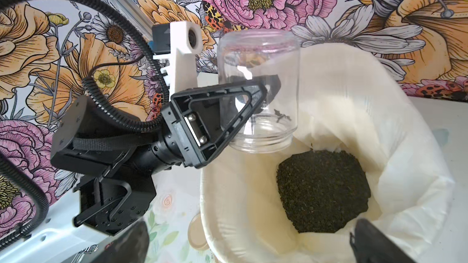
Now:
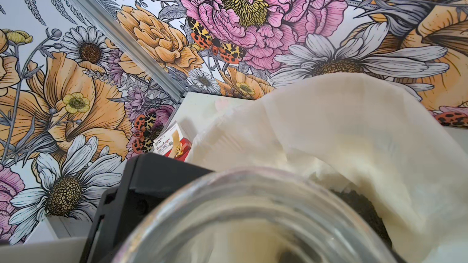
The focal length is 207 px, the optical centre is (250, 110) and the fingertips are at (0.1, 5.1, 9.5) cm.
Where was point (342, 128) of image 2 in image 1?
[331, 91]
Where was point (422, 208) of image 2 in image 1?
[384, 144]
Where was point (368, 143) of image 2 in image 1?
[351, 102]
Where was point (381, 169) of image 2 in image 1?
[362, 125]
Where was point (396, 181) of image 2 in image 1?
[371, 131]
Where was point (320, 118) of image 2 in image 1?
[312, 81]
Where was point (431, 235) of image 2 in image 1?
[388, 159]
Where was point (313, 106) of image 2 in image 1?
[307, 70]
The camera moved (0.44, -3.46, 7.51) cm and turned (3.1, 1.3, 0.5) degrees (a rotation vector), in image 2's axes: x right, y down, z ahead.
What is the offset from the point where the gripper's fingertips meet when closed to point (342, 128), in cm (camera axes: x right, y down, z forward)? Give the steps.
Match in image 1: (331, 91)
Lens distortion: small, but non-square pixels can throw off triangulation
Depth by eye ≈ 25.8 cm
Right of the camera = (x - centre x) * depth / focal length = (342 - 250) * 25.8 / 207 = 11.5 cm
Down from the camera = (y - centre y) * depth / focal length = (128 - 110) * 25.8 / 207 = 2.2 cm
From the fingertips = (right, down, depth) - fingertips = (11.5, 2.2, 25.8) - (0.1, 5.1, 9.5) = (11.4, -2.9, 16.3) cm
Between the fingers? no
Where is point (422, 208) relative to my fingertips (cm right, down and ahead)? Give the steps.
Match in image 1: (384, 144)
Lens distortion: small
Corrected for the turn = (384, 144) rotated by (-3.1, -1.3, -0.5) degrees = (379, 154)
Parallax in y = 154 - 208 = -54 px
Pixels from centre = 154 - 110 = 44 px
Depth = (focal length * move down - pixels from centre * move ahead) / parallax = (207 * (-3.46) - 44 * 7.51) / (-54) = (-716.22 - 330.44) / (-54) = -1046.66 / (-54) = 19.4 cm
Right of the camera ≈ 16.2 cm
Down from the camera ≈ 8.6 cm
From the fingertips = (right, down, depth) - fingertips = (16.2, 8.6, 19.4) - (0.1, 5.1, 9.5) = (16.1, 3.5, 9.9) cm
Between the fingers? no
